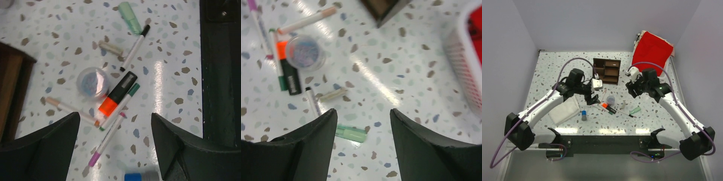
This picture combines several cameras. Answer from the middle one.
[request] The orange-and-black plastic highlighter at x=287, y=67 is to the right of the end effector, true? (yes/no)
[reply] no
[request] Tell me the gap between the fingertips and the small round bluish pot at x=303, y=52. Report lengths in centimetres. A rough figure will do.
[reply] 19 centimetres
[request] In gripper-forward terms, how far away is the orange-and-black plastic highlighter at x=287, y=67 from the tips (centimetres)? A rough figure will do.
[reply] 14 centimetres
